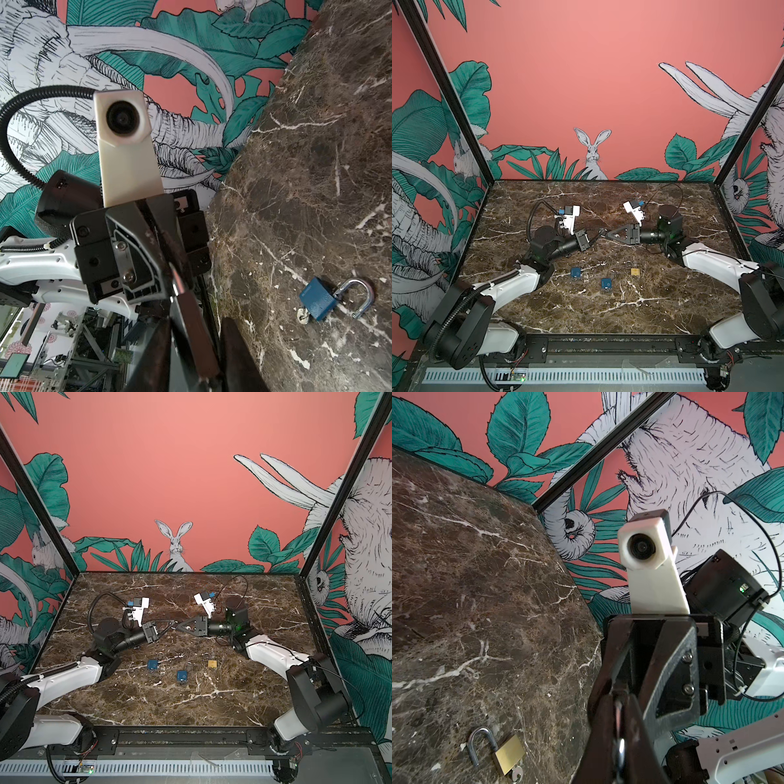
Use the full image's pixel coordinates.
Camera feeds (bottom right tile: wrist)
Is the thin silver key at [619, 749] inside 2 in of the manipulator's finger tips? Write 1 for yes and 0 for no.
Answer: 1
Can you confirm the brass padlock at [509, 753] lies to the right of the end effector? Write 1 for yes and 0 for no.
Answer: 0
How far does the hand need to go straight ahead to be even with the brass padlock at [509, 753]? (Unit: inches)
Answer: 3.7
